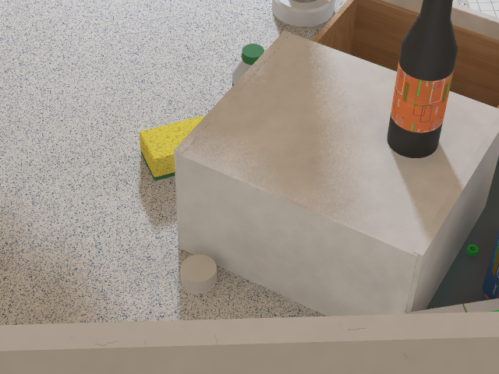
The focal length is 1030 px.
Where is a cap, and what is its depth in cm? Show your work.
Pixel: (198, 273)
Endpoints: (198, 254), (198, 293)
Apparent size = 293 - 254 = 39 px
True size: about 4.9 cm
Depth = focal length * true size / apparent size = 1030 * 4.9 / 39 = 129.4 cm
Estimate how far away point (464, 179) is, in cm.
116.4
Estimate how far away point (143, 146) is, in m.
1.391
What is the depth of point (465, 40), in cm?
142.9
